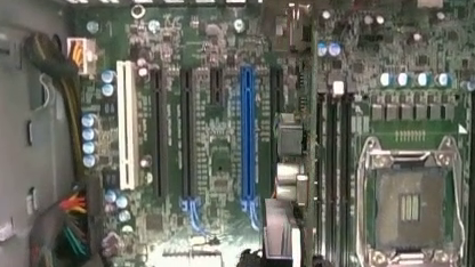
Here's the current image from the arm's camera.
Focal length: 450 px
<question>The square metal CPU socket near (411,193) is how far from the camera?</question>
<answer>12.7 in</answer>
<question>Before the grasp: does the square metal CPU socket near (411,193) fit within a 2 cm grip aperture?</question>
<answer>nope</answer>
